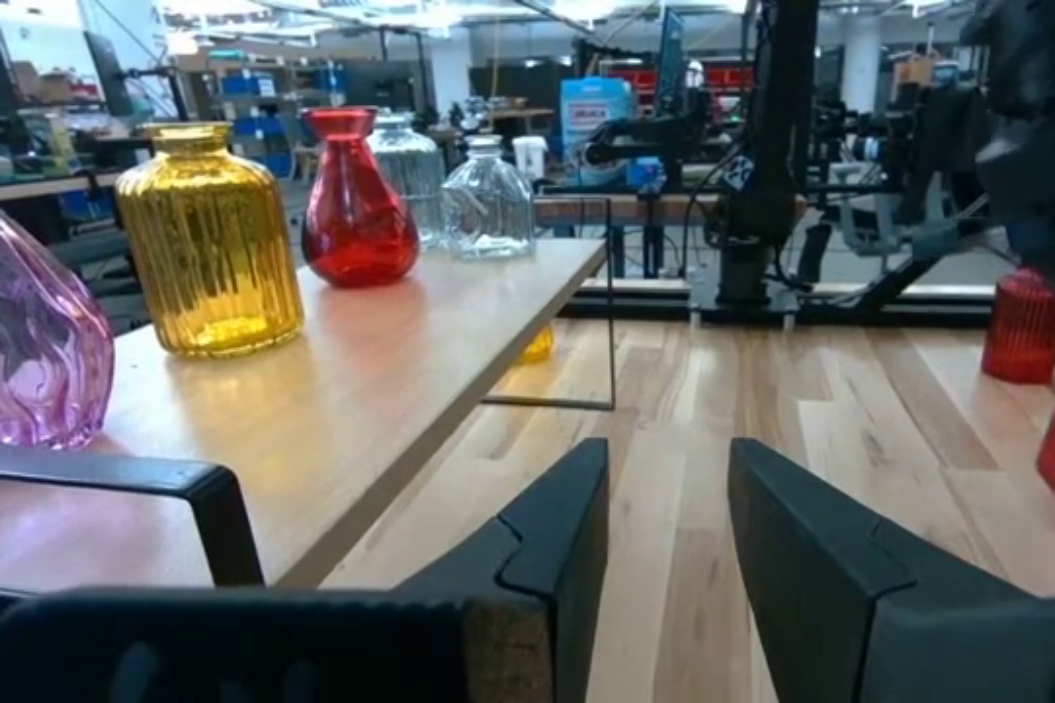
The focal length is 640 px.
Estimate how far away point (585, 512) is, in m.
0.076
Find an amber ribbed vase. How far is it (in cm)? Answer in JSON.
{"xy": [196, 198], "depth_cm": 24.7}
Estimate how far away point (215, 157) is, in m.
0.258
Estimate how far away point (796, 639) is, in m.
0.078
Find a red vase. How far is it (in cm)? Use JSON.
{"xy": [362, 241], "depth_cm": 36.7}
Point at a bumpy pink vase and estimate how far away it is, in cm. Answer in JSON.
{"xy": [53, 348], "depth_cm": 18.6}
